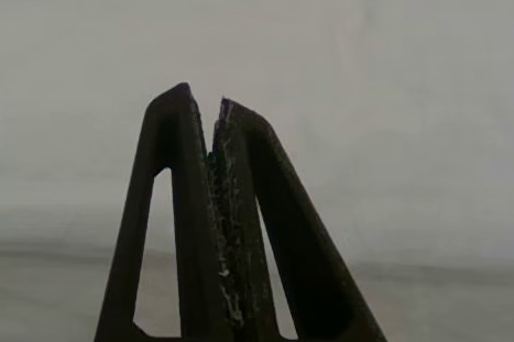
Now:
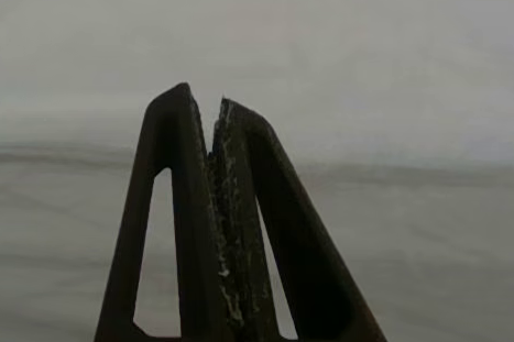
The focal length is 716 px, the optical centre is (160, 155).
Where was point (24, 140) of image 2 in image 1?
[6, 236]
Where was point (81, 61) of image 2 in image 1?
[70, 146]
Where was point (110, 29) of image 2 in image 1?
[102, 109]
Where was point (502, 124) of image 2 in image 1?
out of view
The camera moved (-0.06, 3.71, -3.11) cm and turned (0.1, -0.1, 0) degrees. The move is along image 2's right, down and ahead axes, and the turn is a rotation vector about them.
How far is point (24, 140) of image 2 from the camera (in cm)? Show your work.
Match in image 1: (6, 236)
Lens distortion: small
With the camera's turn undone = (6, 236) rotated by (-0.1, 0.1, 0) degrees = (7, 237)
Disparity in y = 237 − 140 = 97 px
Pixels from centre = 237 − 155 = 82 px
Depth = (focal length × move down − pixels from centre × move ahead) / disparity = (716 × 3.71 − 82 × (-3.11)) / 97 = (2656.36 − (-255.02)) / 97 = 2911.38 / 97 = 30.0 cm
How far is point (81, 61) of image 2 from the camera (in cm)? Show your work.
Match in image 1: (70, 146)
Lens distortion: small
With the camera's turn undone = (70, 146) rotated by (-0.1, 0.1, 0) degrees = (71, 147)
Disparity in y = 147 − 61 = 86 px
Pixels from centre = 147 − 155 = -8 px
Depth = (focal length × move down − pixels from centre × move ahead) / disparity = (716 × 3.71 − (-8) × (-3.11)) / 86 = (2656.36 − 24.88) / 86 = 2631.48 / 86 = 30.6 cm
